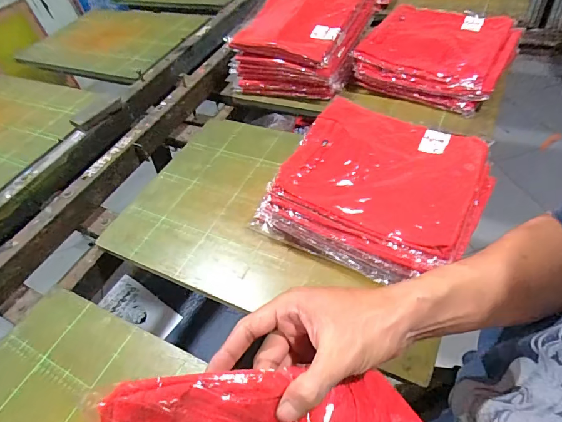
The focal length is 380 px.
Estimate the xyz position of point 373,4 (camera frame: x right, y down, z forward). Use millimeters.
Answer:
(242, -537, 985)

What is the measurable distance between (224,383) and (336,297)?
0.329ft

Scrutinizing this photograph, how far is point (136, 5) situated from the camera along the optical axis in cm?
147.3

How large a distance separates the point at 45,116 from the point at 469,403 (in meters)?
1.084

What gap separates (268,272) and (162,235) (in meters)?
0.214

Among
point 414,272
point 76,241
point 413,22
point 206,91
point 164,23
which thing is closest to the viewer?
point 414,272

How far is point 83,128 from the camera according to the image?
0.867 m

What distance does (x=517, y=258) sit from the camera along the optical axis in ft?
1.105

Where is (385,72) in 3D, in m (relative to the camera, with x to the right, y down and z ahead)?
(0.226, -0.299, 0.817)

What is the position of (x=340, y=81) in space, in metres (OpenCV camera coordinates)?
(0.133, -0.293, 0.853)

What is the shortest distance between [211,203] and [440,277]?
1.610 feet

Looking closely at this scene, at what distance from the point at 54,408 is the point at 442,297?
1.715ft

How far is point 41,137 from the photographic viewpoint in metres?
0.929

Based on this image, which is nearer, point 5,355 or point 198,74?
point 5,355

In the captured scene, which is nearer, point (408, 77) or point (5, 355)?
point (5, 355)

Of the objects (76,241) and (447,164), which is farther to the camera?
(76,241)

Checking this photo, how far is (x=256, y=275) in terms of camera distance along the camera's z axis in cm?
60.5

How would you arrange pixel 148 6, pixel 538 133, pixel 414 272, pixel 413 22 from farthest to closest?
pixel 538 133
pixel 148 6
pixel 413 22
pixel 414 272

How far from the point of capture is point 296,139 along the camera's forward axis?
812mm

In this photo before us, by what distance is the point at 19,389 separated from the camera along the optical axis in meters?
0.534

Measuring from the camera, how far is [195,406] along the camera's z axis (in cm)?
23.5

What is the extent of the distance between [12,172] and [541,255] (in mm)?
1039

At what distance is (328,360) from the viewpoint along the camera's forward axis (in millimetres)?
253
